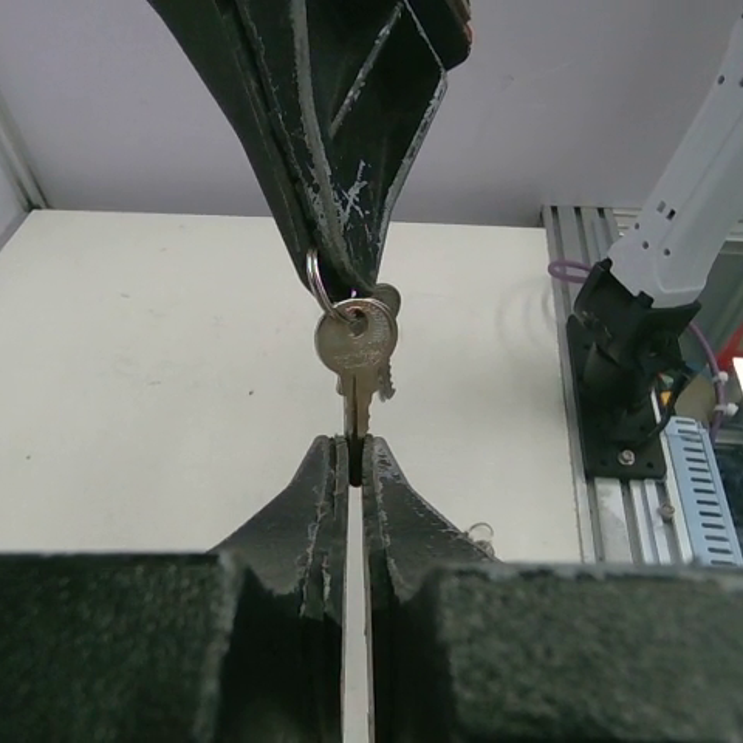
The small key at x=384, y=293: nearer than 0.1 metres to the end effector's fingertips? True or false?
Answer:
True
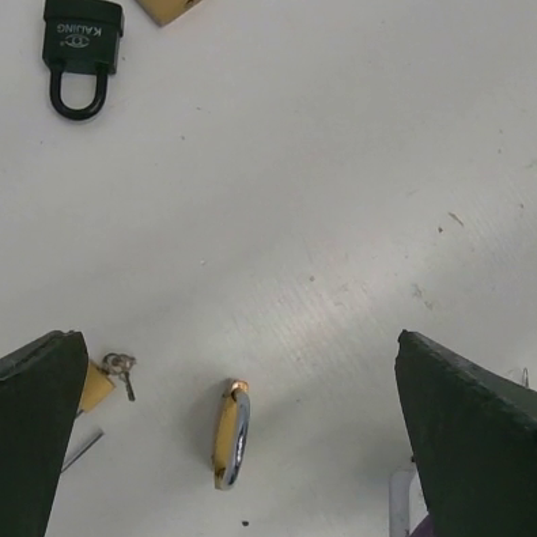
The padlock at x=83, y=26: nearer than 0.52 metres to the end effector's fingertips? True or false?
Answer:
True
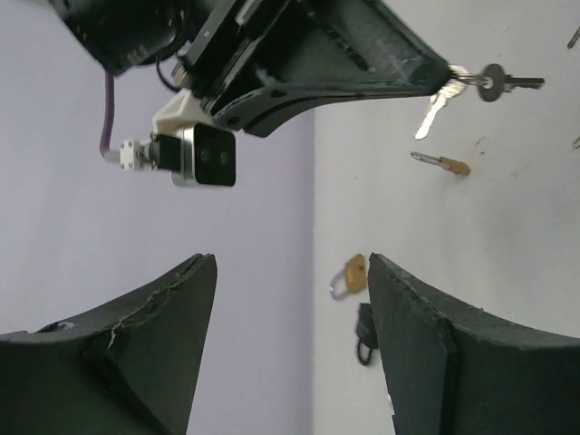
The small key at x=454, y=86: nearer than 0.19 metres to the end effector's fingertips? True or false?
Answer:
True
